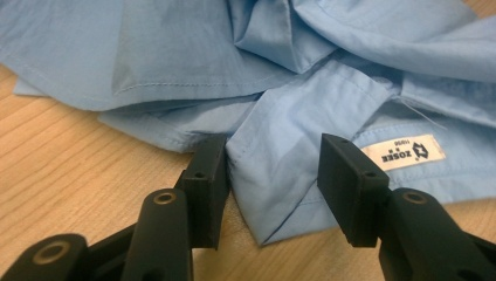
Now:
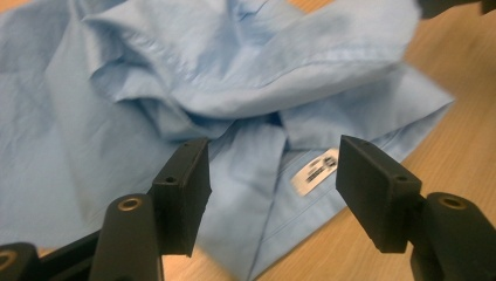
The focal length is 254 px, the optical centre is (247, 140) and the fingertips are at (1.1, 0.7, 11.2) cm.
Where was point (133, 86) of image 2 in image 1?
out of view
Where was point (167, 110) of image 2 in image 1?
[274, 9]
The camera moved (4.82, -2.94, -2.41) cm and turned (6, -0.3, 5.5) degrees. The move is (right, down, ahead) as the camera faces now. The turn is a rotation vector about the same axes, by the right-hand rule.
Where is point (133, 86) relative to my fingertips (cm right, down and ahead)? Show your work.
In image 1: out of view, so can't triangulate
Depth: about 13.0 cm
Right of the camera = (x - centre x) * depth / focal length = (133 - 247) * 13.0 / 254 = -5.8 cm
Down from the camera = (y - centre y) * depth / focal length = (86 - 140) * 13.0 / 254 = -2.8 cm
Offset = (right, down, depth) - fingertips = (-5.8, -2.8, 13.0) - (1.1, 0.7, 11.2) = (-6.9, -3.5, 1.8) cm
Between the fingers? no
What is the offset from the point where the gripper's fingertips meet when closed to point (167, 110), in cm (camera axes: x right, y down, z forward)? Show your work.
In image 1: (274, 9)
Lens distortion: small
Corrected for the turn = (274, 9) rotated by (-6, 0.3, -5.5) degrees = (263, 39)
Shift in x = 263 - 167 = 96 px
Pixels from centre = 263 - 247 = 16 px
Depth = (focal length * move right - pixels from centre * move ahead) / shift = (254 * 4.82 - 16 * (-2.41)) / 96 = (1224.28 - (-38.56)) / 96 = 1262.84 / 96 = 13.2 cm
Right of the camera = (x - centre x) * depth / focal length = (167 - 247) * 13.2 / 254 = -4.2 cm
Down from the camera = (y - centre y) * depth / focal length = (110 - 140) * 13.2 / 254 = -1.6 cm
Offset = (right, down, depth) - fingertips = (-4.2, -1.6, 13.2) - (1.1, 0.7, 11.2) = (-5.3, -2.3, 2.0) cm
Between the fingers? no
